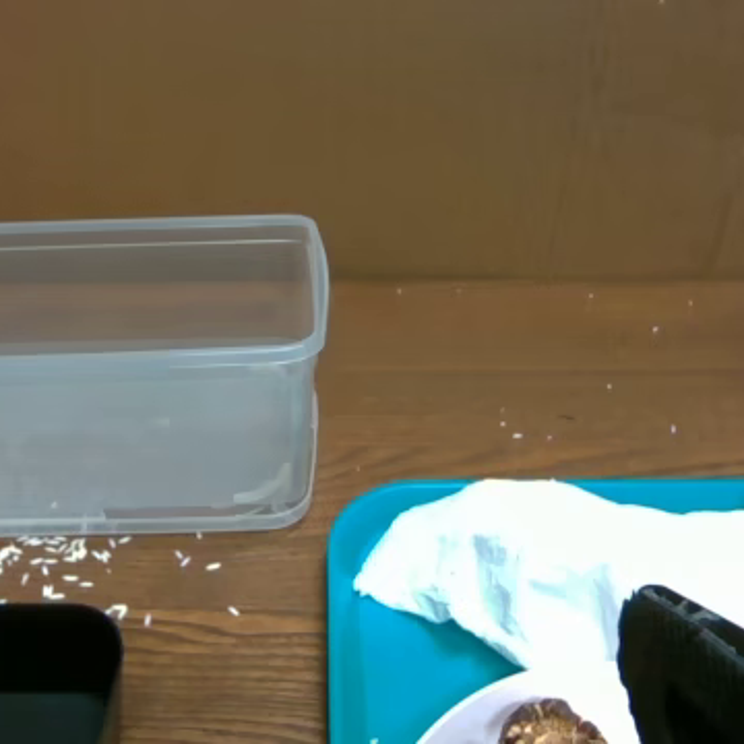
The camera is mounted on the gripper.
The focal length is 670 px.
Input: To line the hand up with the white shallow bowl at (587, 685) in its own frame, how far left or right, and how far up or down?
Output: Right 4.0 in / down 5.3 in
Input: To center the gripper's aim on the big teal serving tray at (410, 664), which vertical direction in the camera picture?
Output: Down
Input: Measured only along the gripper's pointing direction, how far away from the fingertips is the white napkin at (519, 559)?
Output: 5.3 in
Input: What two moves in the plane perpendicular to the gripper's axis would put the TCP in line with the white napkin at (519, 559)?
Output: Right 3.3 in / down 4.3 in
